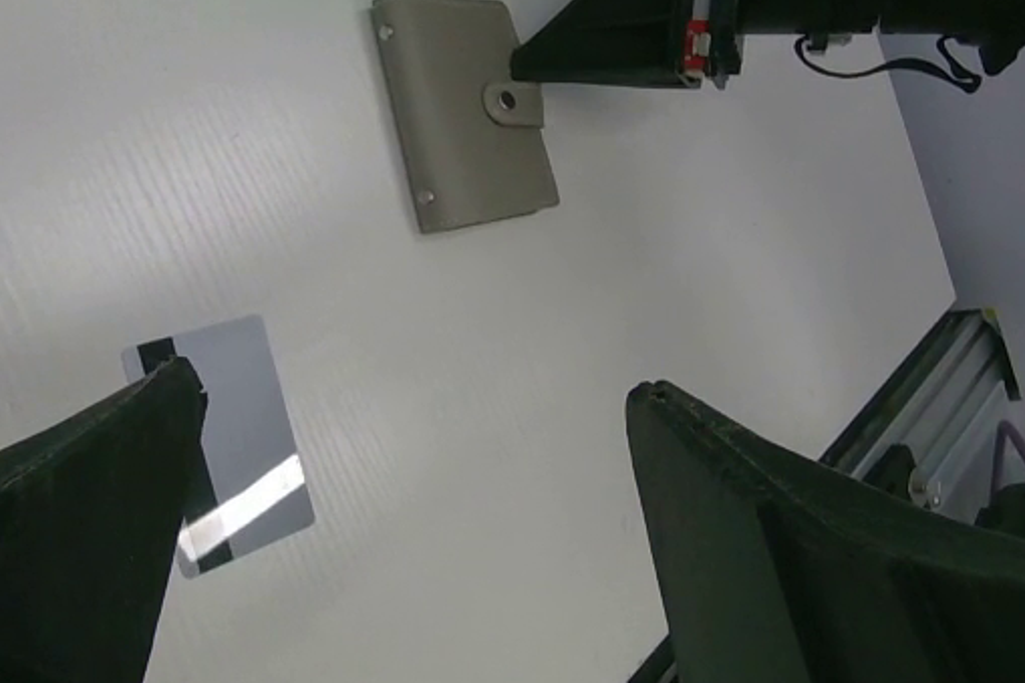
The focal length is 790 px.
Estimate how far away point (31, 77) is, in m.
0.265
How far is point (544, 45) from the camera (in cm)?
36.6
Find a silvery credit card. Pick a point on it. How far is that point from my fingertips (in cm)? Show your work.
Where the fingertips would meet: at (410, 399), depth ~ 14.9 cm
Silvery credit card: at (248, 492), depth ~ 29.4 cm
Forward = object depth - fingertip depth = 29.4 - 14.9 = 14.5 cm
Right of the fingertips ~ -6.7 cm
Down from the fingertips ~ 5.3 cm
Total distance = sqrt(forward**2 + right**2 + down**2) = sqrt(14.5**2 + (-6.7)**2 + 5.3**2) = 16.8 cm
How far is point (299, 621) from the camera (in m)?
0.301
